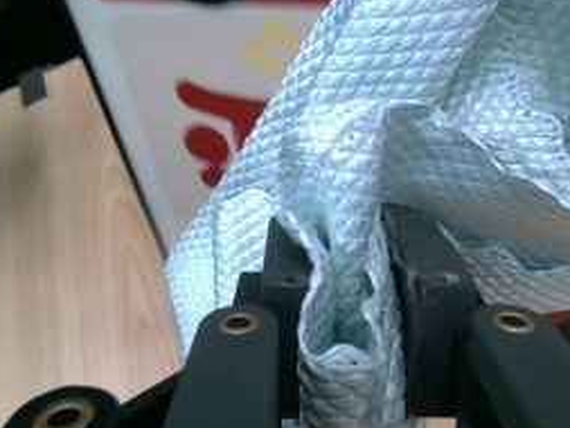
Query: I'd like the distance from the camera to pixel 399,293. (Unit: centimeters)
Result: 8.3cm
Query: Pixel 526,361 nearer to the lens than pixel 523,86?
Result: yep
Query: Check: pixel 3,321 nearer than 20cm to camera?
Result: nope
Query: Camera distance of pixel 192,97 in centimeters?
Result: 15.4cm
Query: Would pixel 215,332 be more than 3cm from the camera in this shot?
Result: yep
Query: What's the spatial distance between pixel 192,97 and pixel 453,140 in centimeters?
Result: 9.5cm
Query: In this picture, how far from the camera is pixel 453,140 in centimeters?
Result: 8.2cm
